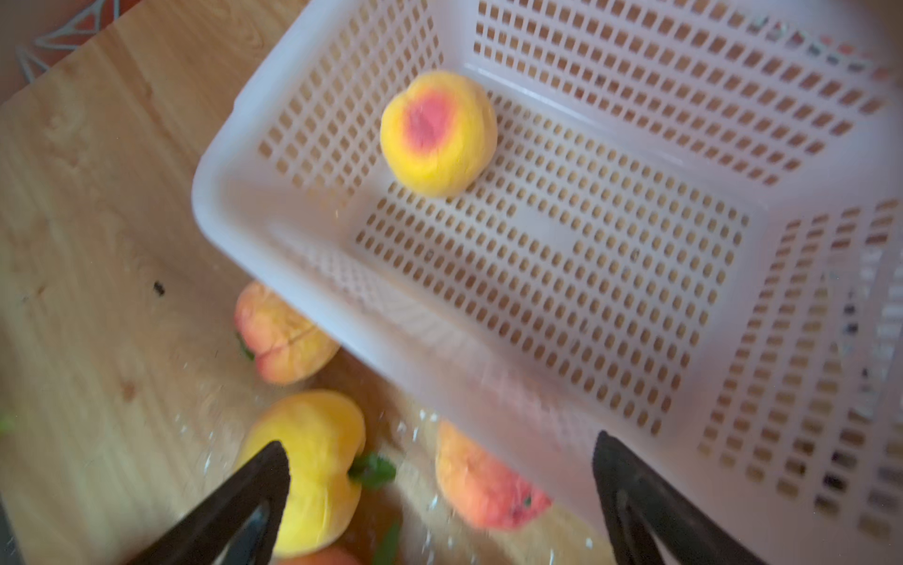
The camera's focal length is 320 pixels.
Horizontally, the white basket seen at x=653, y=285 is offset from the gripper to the right.
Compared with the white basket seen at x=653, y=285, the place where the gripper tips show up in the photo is lower.
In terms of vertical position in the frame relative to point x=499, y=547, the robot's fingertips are further up.
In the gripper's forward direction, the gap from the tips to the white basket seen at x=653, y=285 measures 6 inches.
